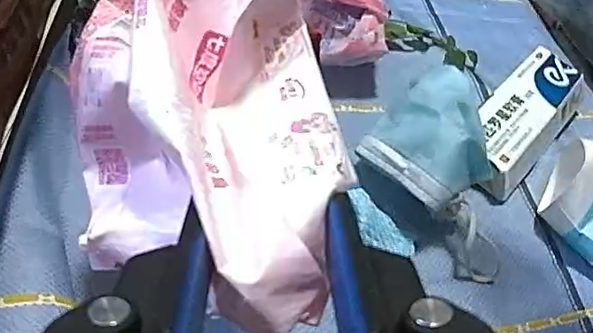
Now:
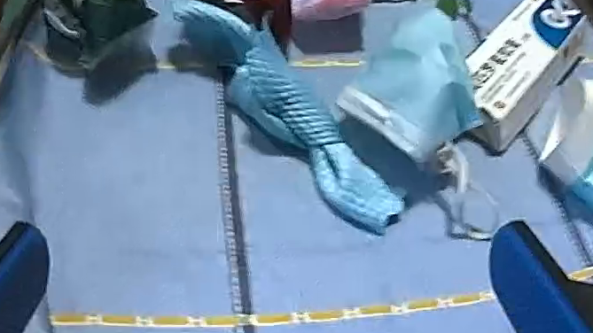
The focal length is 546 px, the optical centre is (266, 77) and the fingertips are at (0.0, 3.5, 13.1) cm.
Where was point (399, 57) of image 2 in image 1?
[418, 111]
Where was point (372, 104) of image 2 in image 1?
[392, 154]
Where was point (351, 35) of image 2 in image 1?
[365, 82]
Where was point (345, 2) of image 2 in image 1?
[364, 51]
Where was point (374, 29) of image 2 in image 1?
[386, 77]
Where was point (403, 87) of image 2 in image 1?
[422, 141]
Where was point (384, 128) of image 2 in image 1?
[401, 177]
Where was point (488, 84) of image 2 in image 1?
[495, 138]
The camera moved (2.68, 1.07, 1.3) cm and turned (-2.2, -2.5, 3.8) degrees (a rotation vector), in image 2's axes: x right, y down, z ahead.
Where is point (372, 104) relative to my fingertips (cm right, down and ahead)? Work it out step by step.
In image 1: (392, 154)
Lens distortion: small
With the camera's turn undone = (392, 154) rotated by (2.2, 2.5, -3.8) degrees = (421, 124)
Shift in x = 421 - 372 = 49 px
Pixels from centre = 421 - 266 = 155 px
Depth = (focal length × move right - pixels from centre × move ahead) / shift = (546 × 2.68 - 155 × 1.3) / 49 = (1463.28 - 201.5) / 49 = 1261.78 / 49 = 25.8 cm
Right of the camera = (x - centre x) × depth / focal length = (372 - 266) × 25.8 / 546 = 5.0 cm
Down from the camera = (y - centre y) × depth / focal length = (104 - 77) × 25.8 / 546 = 1.3 cm
From the fingertips = (right, down, depth) - fingertips = (5.0, 1.3, 25.8) - (0.0, 3.5, 13.1) = (5.0, -2.2, 12.7) cm
Between the fingers? no
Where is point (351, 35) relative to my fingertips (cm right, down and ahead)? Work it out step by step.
In image 1: (365, 82)
Lens distortion: small
With the camera's turn undone = (365, 82) rotated by (2.2, 2.5, -3.8) degrees = (389, 54)
Shift in x = 389 - 351 = 38 px
Pixels from centre = 389 - 266 = 123 px
Depth = (focal length × move right - pixels from centre × move ahead) / shift = (546 × 2.68 - 123 × 1.3) / 38 = (1463.28 - 159.9) / 38 = 1303.38 / 38 = 34.3 cm
Right of the camera = (x - centre x) × depth / focal length = (351 - 266) × 34.3 / 546 = 5.3 cm
Down from the camera = (y - centre y) × depth / focal length = (35 - 77) × 34.3 / 546 = -2.6 cm
From the fingertips = (right, down, depth) - fingertips = (5.3, -2.6, 34.3) - (0.0, 3.5, 13.1) = (5.3, -6.1, 21.2) cm
Between the fingers? no
